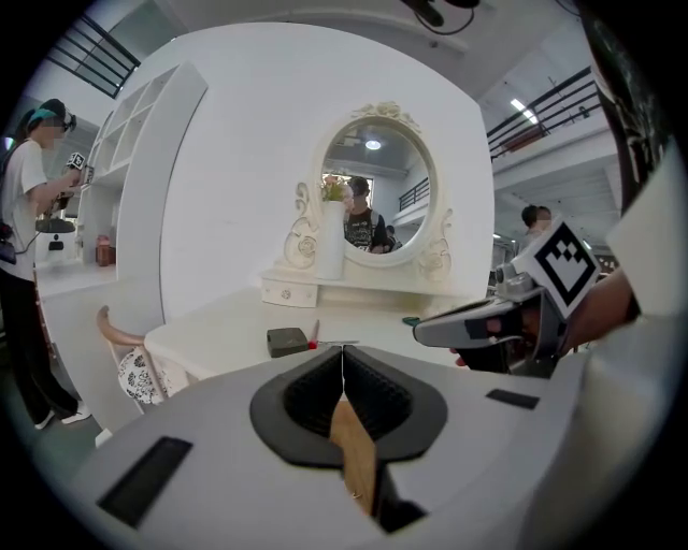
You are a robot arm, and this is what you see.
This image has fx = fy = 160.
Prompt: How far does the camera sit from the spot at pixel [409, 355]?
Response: 284 millimeters.

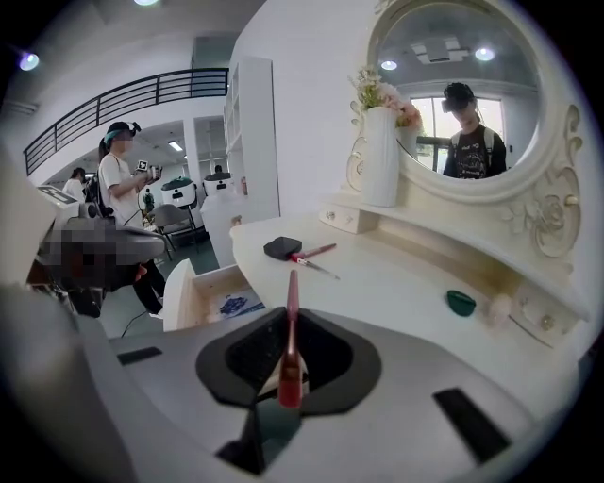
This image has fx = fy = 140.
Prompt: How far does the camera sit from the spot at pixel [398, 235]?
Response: 366 millimeters.

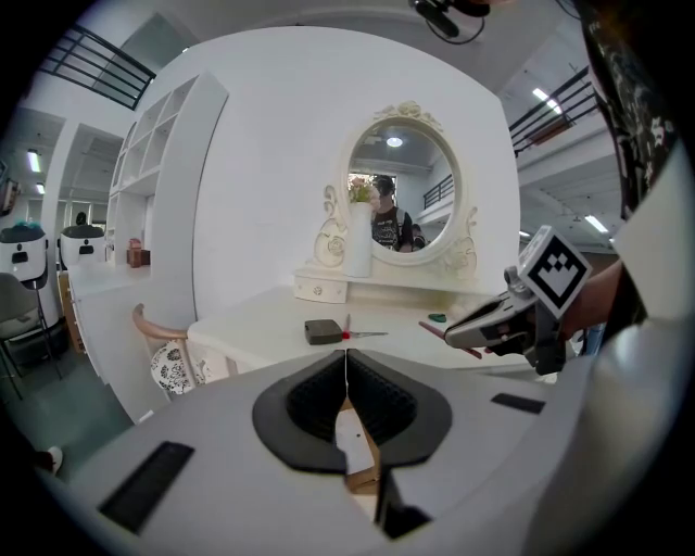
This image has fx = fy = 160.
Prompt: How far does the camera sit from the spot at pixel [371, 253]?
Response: 542 millimeters.

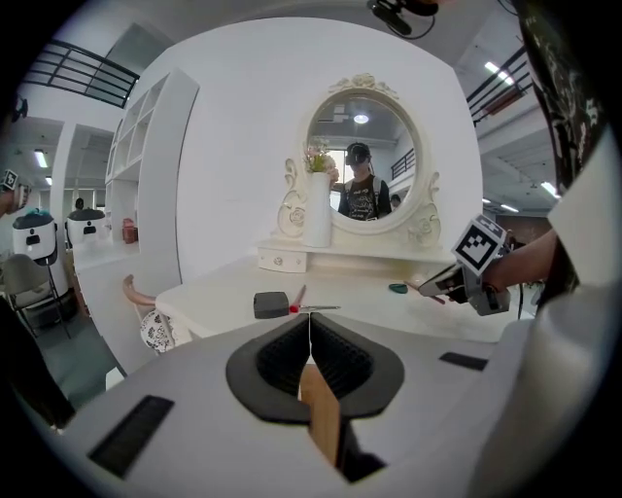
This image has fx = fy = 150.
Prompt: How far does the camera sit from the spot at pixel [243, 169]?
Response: 587 millimeters.

